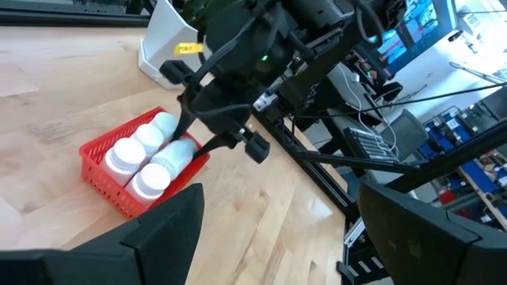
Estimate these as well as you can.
Q1. Express the white cylinder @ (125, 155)'s location in a fingertip-centered frame whose axes match the camera (x forward, y left, z up). Units: centimetres.
A1. (18.6, 16.1, 0.7)

